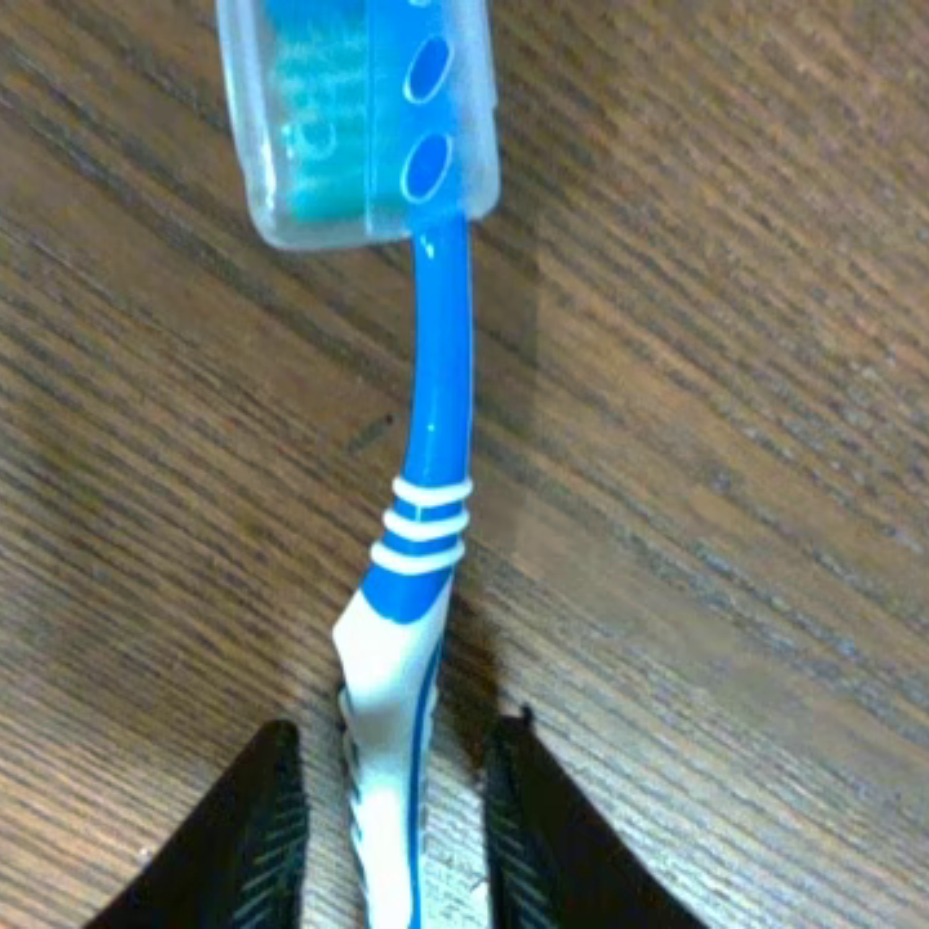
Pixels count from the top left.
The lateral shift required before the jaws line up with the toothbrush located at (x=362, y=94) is 0.3 centimetres left.
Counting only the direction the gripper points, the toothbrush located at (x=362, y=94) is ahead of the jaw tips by 1.8 centimetres.
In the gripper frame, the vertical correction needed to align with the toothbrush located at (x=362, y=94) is 6.9 centimetres up.
